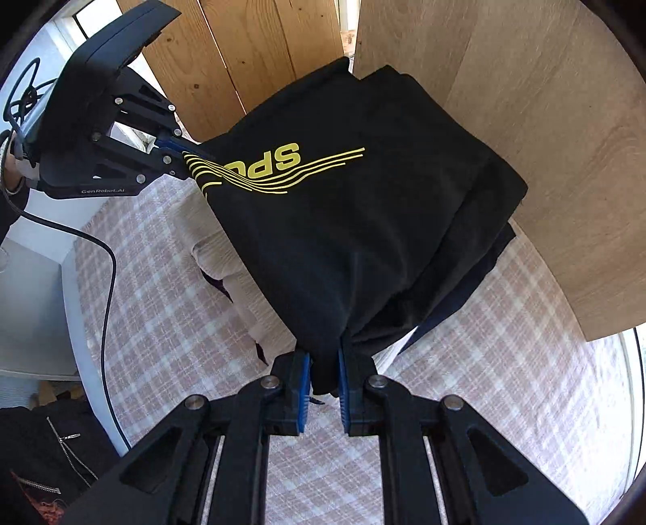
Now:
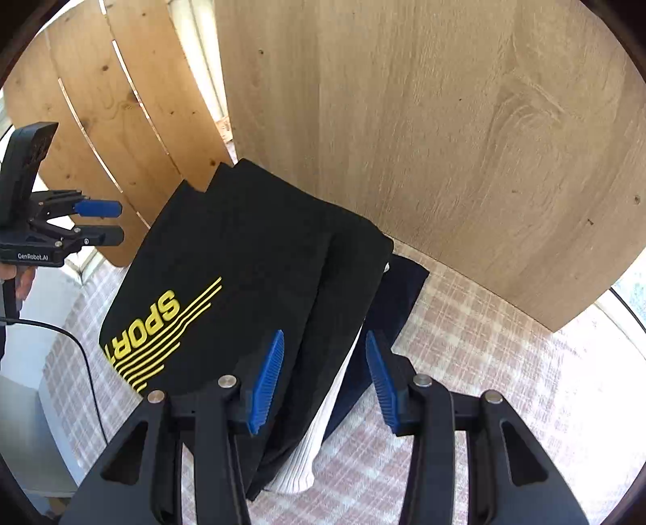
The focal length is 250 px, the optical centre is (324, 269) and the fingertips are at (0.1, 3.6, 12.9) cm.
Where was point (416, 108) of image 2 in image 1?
[552, 96]
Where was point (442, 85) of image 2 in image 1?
[579, 89]
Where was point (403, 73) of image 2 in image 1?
[551, 63]
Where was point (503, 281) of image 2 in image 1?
[566, 273]
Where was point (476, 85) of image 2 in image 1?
[606, 102]
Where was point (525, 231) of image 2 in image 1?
[601, 237]
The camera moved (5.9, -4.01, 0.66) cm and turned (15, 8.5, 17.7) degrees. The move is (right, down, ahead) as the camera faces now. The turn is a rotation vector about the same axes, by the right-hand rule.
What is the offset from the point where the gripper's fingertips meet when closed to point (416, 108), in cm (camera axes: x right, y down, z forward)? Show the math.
Match in image 1: (552, 96)
Lens distortion: too large to triangulate
Depth ≈ 18.1 cm
Right of the camera ≈ 8.3 cm
Down from the camera ≈ -14.5 cm
From the fingertips = (right, down, depth) - fingertips = (8.3, -14.5, 18.1) - (0.1, 3.6, 12.9) = (8.2, -18.1, 5.2) cm
Between the fingers? no
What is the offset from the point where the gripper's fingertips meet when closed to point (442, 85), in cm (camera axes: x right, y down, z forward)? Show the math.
Match in image 1: (579, 89)
Lens distortion: too large to triangulate
Depth ≈ 14.9 cm
Right of the camera ≈ 9.9 cm
Down from the camera ≈ -15.4 cm
From the fingertips = (right, down, depth) - fingertips = (9.9, -15.4, 14.9) - (0.1, 3.6, 12.9) = (9.8, -19.0, 2.0) cm
Between the fingers? no
